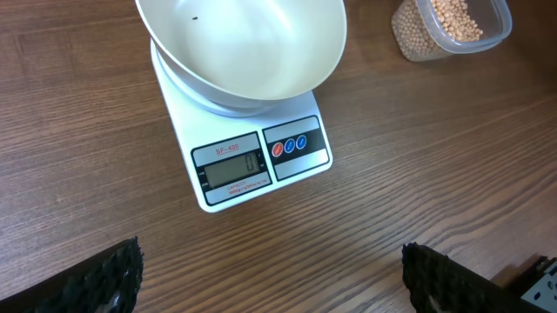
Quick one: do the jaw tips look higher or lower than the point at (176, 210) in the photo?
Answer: lower
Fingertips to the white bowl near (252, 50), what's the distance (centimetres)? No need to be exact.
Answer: ~23 cm
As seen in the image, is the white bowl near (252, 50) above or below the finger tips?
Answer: above
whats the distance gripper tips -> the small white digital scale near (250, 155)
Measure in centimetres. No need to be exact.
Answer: ~19 cm
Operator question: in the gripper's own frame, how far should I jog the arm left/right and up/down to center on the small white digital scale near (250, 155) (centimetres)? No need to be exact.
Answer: left by 3 cm / down by 5 cm
